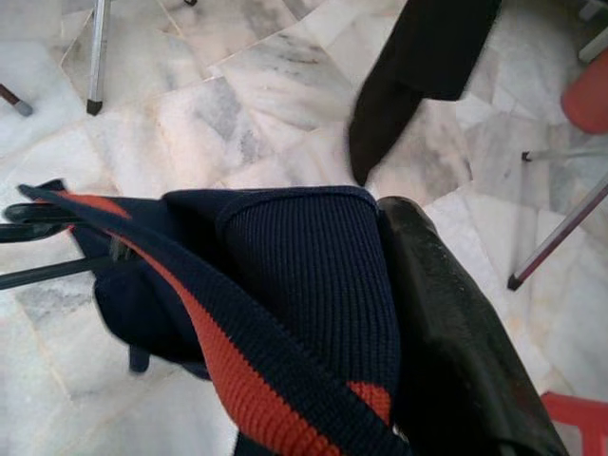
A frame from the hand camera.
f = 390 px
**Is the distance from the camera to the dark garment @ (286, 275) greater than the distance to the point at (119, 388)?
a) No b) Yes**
a)

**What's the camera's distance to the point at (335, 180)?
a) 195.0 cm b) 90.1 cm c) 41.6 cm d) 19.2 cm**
b)

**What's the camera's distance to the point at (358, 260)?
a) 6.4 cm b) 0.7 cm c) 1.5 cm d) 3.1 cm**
a)

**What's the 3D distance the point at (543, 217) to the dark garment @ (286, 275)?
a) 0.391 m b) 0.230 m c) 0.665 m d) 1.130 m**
d)

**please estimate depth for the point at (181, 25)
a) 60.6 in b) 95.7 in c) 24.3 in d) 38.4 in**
d)

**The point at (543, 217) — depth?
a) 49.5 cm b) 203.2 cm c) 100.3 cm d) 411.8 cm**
c)

